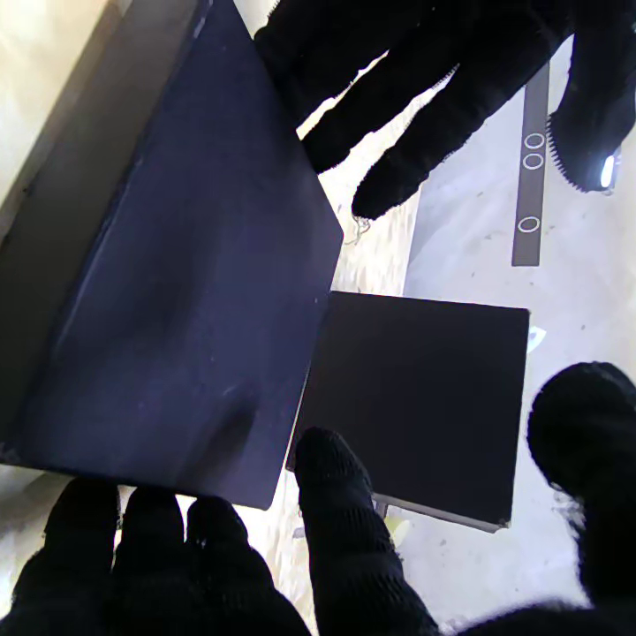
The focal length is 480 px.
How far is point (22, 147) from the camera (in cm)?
13.0
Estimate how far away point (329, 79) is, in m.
0.19
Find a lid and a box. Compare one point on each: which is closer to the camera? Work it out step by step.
Lid: pixel (180, 291), depth: about 11.8 cm
Box: pixel (419, 398), depth: about 33.5 cm
Comparison: 11.8 < 33.5
Closer: lid
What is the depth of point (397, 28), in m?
0.18
